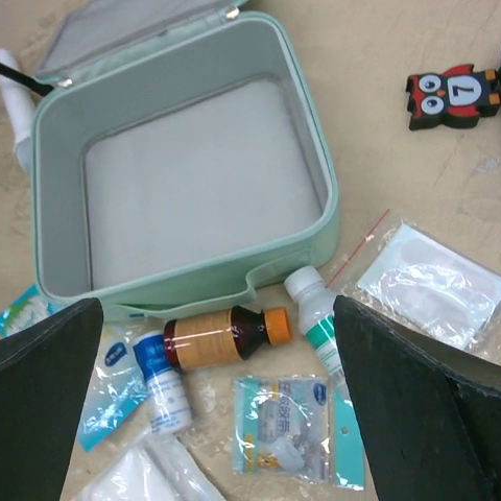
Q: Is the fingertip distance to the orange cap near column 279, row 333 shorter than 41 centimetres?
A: yep
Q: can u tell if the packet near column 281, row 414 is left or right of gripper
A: right
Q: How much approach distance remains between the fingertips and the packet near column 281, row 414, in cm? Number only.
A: 2.7
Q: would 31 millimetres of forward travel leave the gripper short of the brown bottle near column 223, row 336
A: yep
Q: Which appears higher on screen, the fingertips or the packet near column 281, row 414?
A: the fingertips
